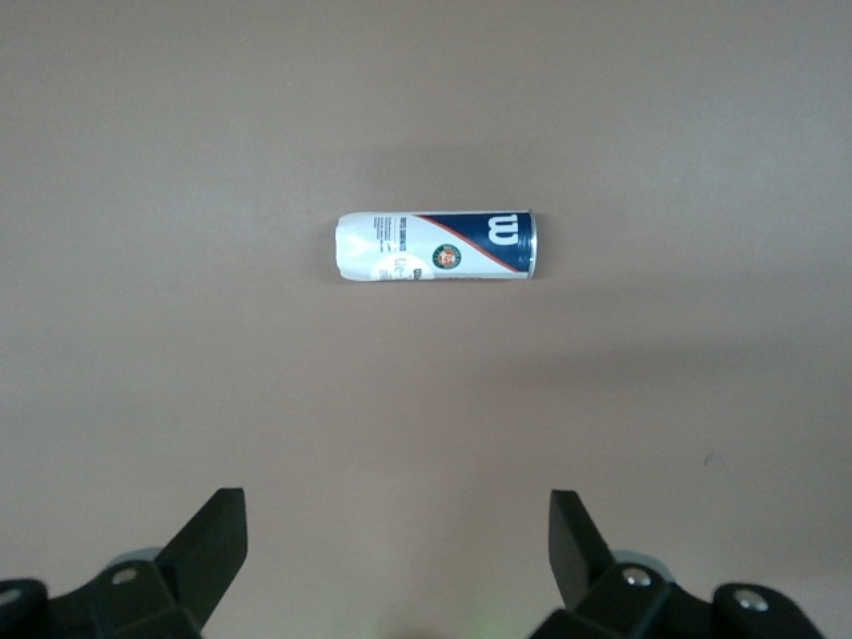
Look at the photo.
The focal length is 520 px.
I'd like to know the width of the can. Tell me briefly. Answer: Width-wise, the can comes in at 70 millimeters.
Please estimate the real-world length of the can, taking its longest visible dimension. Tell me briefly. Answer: End to end, the can spans about 208 millimeters.
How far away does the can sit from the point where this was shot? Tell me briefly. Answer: From the viewpoint of this photo, the can is 536 millimeters away.
